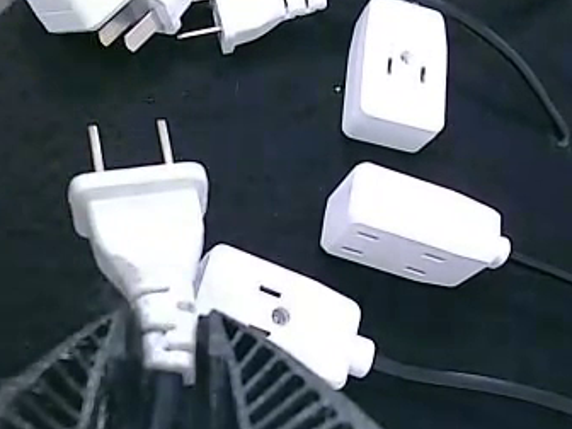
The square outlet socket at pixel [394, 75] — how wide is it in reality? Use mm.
32
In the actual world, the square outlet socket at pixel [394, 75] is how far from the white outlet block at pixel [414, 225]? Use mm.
55
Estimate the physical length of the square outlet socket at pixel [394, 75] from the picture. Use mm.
51
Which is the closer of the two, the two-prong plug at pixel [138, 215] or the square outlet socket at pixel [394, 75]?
two-prong plug
